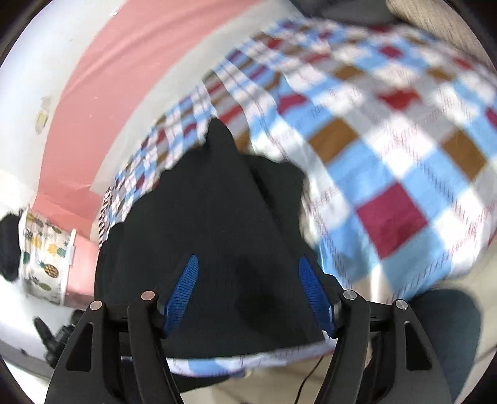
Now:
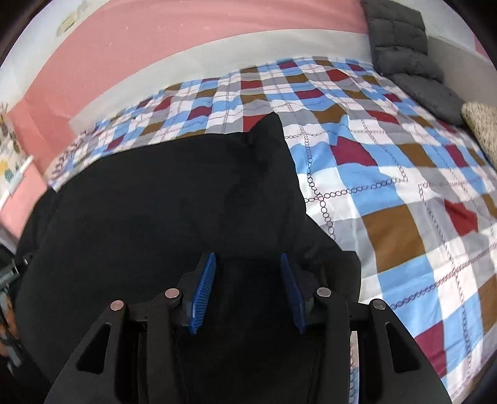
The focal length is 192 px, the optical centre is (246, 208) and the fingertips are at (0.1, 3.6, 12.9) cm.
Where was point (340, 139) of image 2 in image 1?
[282, 100]
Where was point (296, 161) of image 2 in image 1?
[255, 133]
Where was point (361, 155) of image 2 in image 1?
[299, 102]
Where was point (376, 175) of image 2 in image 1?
[312, 111]
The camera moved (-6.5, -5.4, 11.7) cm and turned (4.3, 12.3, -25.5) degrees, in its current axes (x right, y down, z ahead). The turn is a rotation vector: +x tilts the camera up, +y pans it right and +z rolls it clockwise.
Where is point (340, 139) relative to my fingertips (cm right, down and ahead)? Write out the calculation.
Same point in image 1: (282, 100)
Lens distortion: significant, but it mostly cancels in the depth
Corrected for the turn = (282, 100) rotated by (-4.3, -12.3, 25.5) degrees = (278, 137)
Shift in x = 278 - 340 = -62 px
Pixels from centre = 278 - 246 = 32 px
Depth = (focal length * move right - pixels from centre * move ahead) / shift = (192 * (-6.5) - 32 * 11.7) / (-62) = (-1248 - 374.4) / (-62) = -1622.4 / (-62) = 26.2 cm
Right of the camera ≈ 14.7 cm
Down from the camera ≈ -10.9 cm
From the fingertips = (right, down, depth) - fingertips = (14.7, -10.9, 26.2) - (0.1, 3.6, 12.9) = (14.6, -14.5, 13.3) cm
Would closing now pinch that exact spot? no
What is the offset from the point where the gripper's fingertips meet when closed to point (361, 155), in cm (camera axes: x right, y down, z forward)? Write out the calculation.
Same point in image 1: (299, 102)
Lens distortion: significant, but it mostly cancels in the depth
Corrected for the turn = (299, 102) rotated by (-4.3, -12.3, 25.5) degrees = (290, 146)
Shift in x = 290 - 361 = -71 px
Pixels from centre = 290 - 246 = 44 px
Depth = (focal length * move right - pixels from centre * move ahead) / shift = (192 * (-6.5) - 44 * 11.7) / (-71) = (-1248 - 514.8) / (-71) = -1762.8 / (-71) = 24.8 cm
Right of the camera ≈ 17.5 cm
Down from the camera ≈ -8.2 cm
From the fingertips = (right, down, depth) - fingertips = (17.5, -8.2, 24.8) - (0.1, 3.6, 12.9) = (17.4, -11.8, 11.9) cm
Would closing now pinch that exact spot? no
